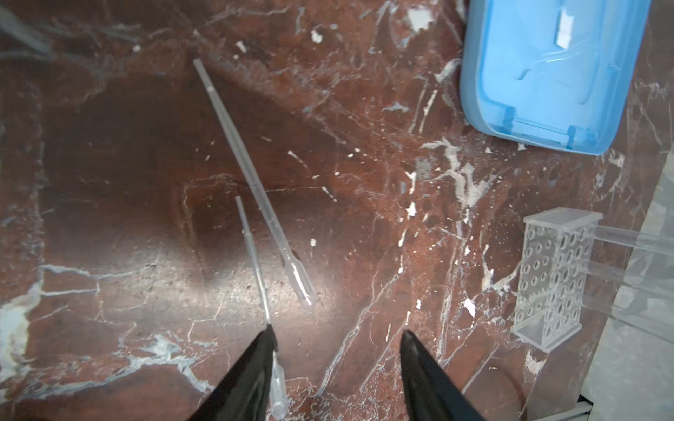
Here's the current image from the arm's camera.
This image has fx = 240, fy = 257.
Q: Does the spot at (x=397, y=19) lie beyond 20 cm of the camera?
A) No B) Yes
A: A
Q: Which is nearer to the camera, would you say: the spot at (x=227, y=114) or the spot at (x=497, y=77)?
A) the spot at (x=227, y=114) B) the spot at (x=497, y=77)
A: A
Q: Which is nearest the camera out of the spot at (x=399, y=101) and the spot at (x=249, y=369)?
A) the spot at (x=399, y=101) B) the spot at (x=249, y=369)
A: B
